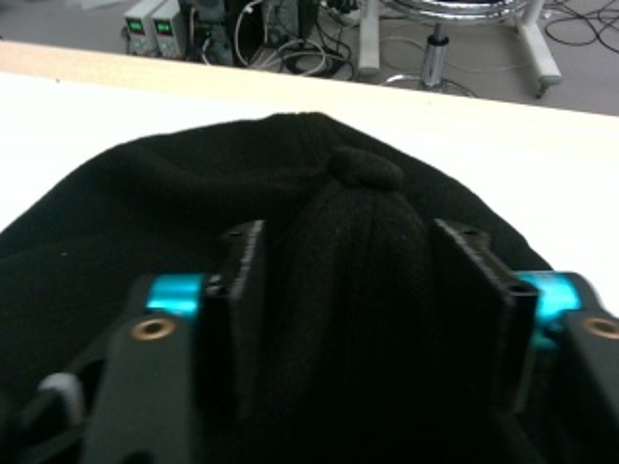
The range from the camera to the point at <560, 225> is 212 mm.
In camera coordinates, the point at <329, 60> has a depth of 1528 mm.
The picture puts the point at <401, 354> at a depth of 96 mm.
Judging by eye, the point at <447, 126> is 270 mm from the camera.
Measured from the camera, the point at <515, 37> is 1627 mm away.
